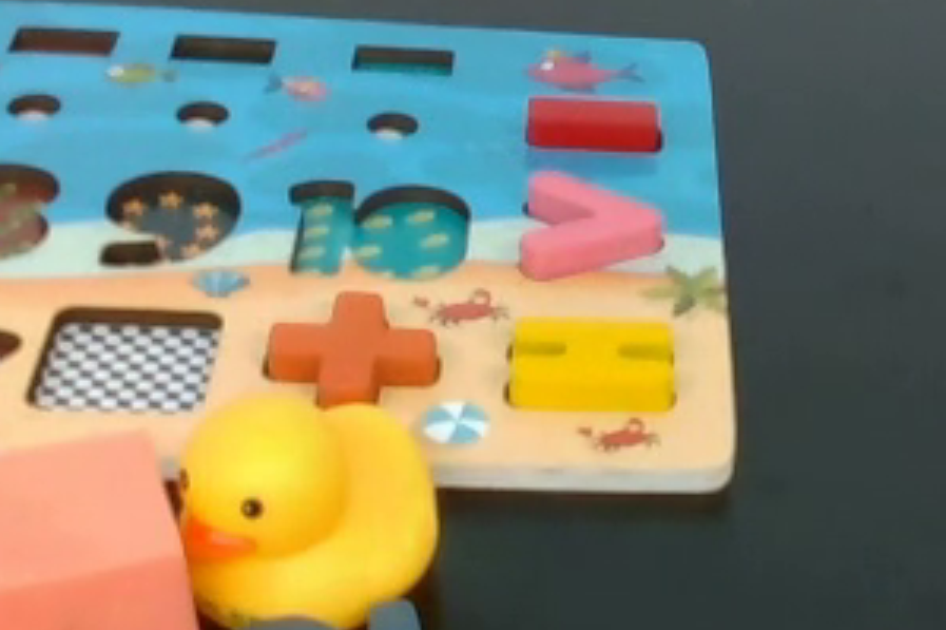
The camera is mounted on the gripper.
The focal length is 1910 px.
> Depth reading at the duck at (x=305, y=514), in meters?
Somewhere near 0.297 m.
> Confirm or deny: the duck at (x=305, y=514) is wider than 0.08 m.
No
